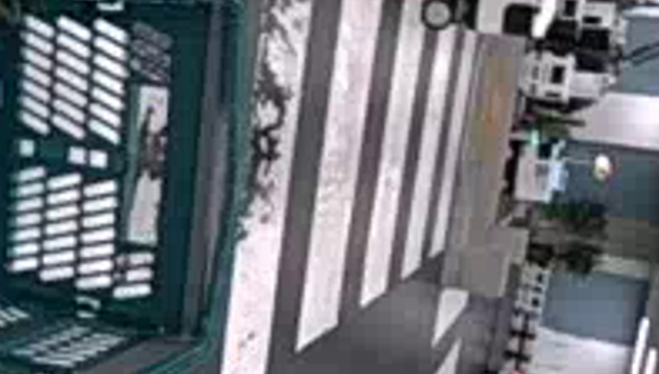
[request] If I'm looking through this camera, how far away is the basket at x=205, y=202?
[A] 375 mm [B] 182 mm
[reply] [A] 375 mm
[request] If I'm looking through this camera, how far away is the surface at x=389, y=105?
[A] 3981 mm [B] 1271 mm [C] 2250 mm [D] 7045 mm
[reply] [A] 3981 mm
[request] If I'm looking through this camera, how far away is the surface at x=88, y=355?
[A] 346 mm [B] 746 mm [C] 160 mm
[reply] [A] 346 mm
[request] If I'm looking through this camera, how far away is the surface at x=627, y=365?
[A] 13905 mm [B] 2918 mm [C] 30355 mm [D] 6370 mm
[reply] [A] 13905 mm
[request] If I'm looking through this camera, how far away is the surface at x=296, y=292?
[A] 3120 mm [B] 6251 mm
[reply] [A] 3120 mm
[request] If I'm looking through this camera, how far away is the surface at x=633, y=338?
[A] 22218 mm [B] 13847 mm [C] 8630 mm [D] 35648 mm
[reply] [B] 13847 mm
